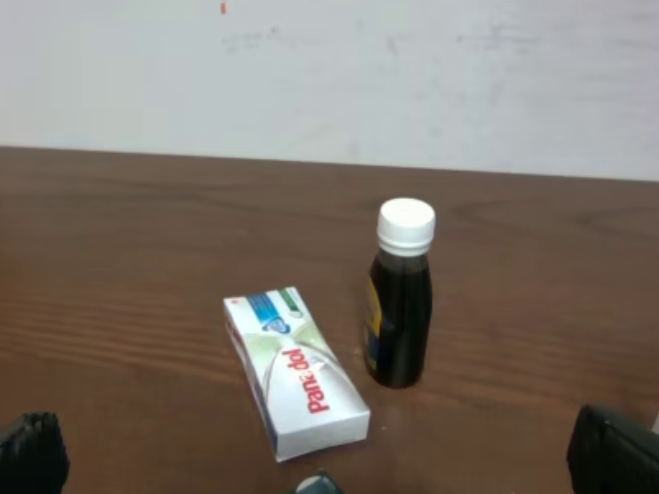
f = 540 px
- Depth estimate for the spot at 309,158, please. (Unit: centimetres)
= 60.4
- Could you estimate how far the spot at 345,68 is from the camera in centimetres?
= 54.0
- Depth of the spot at 341,115 from the viewer in centimetres?
= 57.0
- Report the depth value at the spot at 79,473. (Unit: centimetres)
= 26.7
